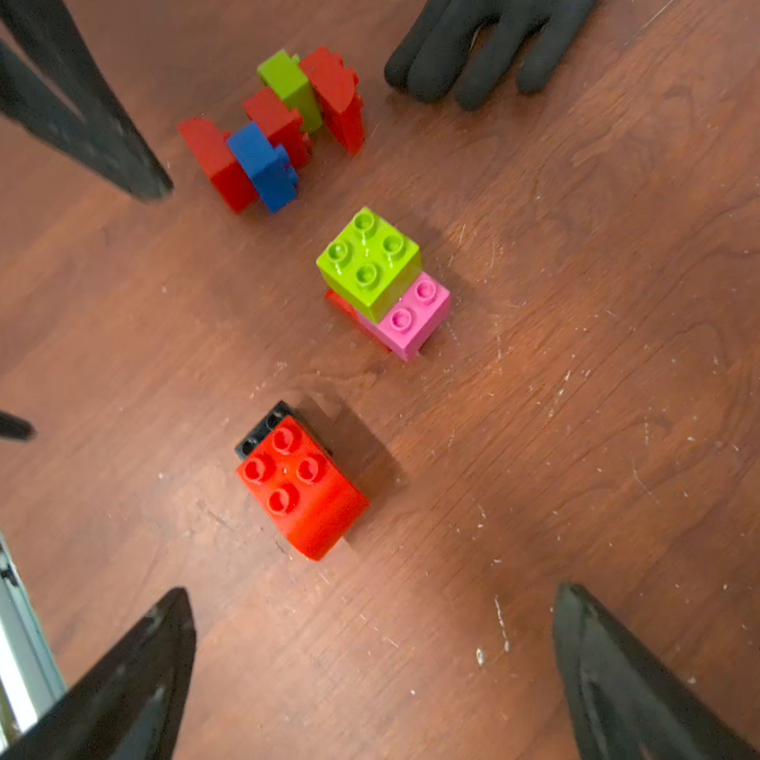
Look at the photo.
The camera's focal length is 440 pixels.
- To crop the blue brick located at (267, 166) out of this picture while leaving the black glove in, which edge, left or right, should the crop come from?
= left
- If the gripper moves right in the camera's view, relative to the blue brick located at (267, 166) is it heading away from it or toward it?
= away from it
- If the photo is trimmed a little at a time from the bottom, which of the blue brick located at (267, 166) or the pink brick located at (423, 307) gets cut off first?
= the pink brick
